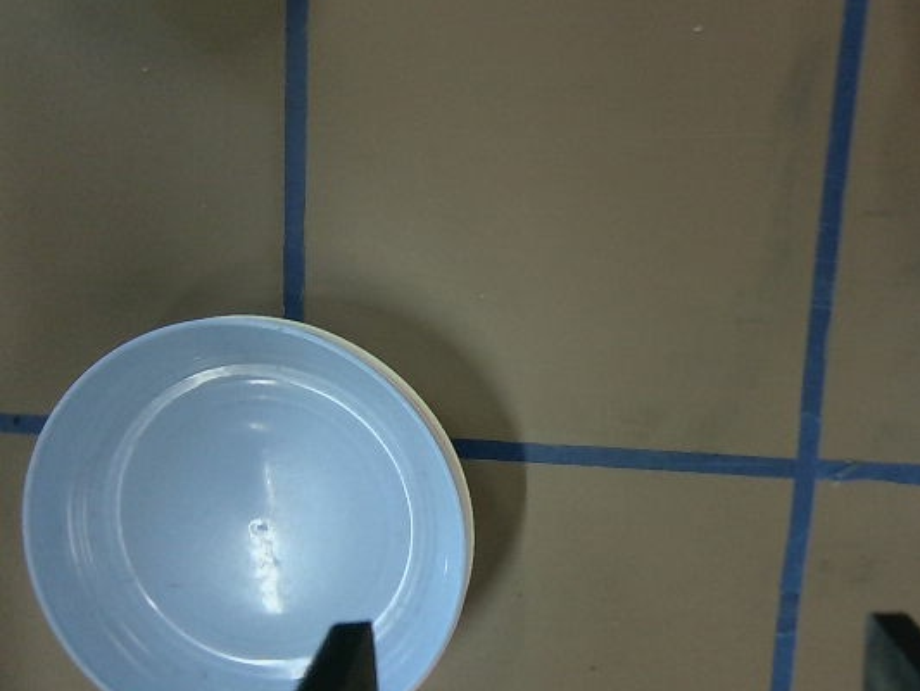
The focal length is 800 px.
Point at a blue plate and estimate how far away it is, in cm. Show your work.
Position in the image: (244, 488)
Opposite edges: (26, 554), (467, 491)
Apparent span = √((467 − 26)² + (554 − 491)²) = 445 px
True span ≈ 21.0 cm
Distance from the camera = focal length × true span ÷ apparent span = 800 × 21.0 ÷ 445 = 37.8 cm
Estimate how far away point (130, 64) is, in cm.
37.9
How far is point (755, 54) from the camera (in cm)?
36.4
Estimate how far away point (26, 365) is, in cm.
40.5
